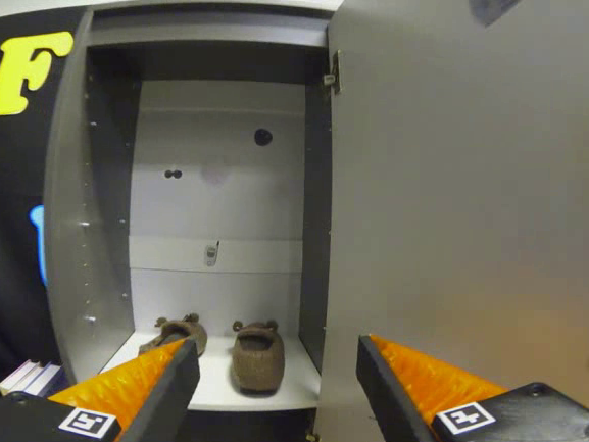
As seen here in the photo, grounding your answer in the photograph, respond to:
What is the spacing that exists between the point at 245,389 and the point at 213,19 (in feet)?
2.01

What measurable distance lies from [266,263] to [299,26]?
1.581 feet

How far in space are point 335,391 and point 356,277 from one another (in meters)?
0.17

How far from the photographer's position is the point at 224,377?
45.6 centimetres

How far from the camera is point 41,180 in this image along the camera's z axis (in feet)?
2.05

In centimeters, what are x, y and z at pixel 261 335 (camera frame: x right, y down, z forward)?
(-5.2, 21.6, 52.0)

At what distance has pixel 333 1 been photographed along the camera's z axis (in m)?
0.84

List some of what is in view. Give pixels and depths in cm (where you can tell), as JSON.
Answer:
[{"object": "shoe cabinet", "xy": [109, 157], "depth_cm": 49.3}, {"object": "open door", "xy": [518, 208]}]

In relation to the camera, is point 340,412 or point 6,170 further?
point 6,170

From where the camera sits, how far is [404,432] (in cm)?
8.0

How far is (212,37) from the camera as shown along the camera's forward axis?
0.39 metres

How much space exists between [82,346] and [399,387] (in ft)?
1.49

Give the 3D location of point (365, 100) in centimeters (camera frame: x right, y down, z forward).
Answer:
(7.4, -13.8, 31.3)

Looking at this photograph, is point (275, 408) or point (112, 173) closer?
point (275, 408)

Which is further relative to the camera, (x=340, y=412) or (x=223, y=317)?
(x=223, y=317)

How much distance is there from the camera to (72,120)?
35.3 centimetres

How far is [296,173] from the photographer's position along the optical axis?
64.3 centimetres

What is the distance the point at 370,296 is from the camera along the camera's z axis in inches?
11.83
